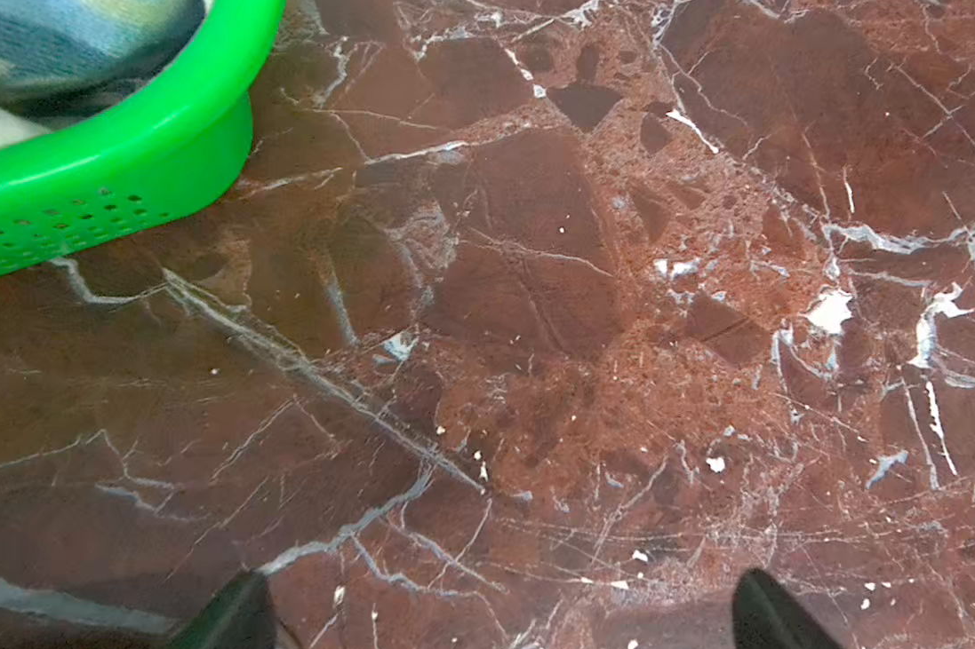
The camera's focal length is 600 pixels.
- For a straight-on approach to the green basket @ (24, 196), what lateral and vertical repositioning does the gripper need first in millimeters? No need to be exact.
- 103 mm left, 42 mm up
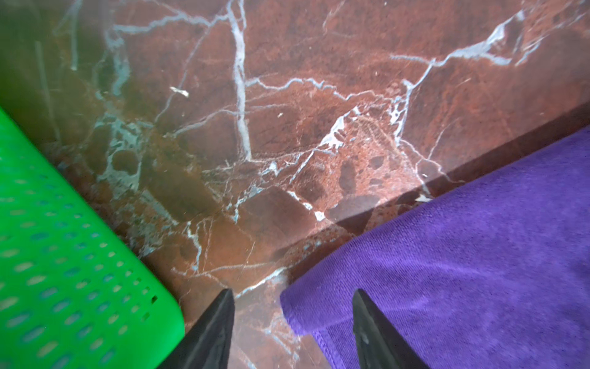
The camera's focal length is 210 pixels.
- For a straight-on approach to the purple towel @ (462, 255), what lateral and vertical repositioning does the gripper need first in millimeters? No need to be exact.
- 96 mm right, 1 mm up
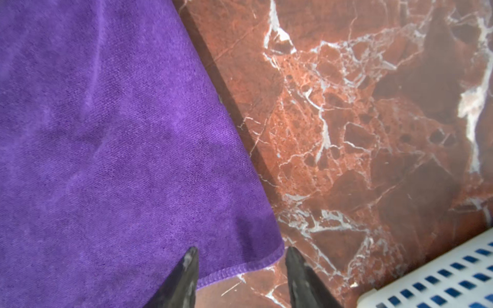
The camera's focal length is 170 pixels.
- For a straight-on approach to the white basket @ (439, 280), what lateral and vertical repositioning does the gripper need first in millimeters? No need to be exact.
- 152 mm right, 49 mm down
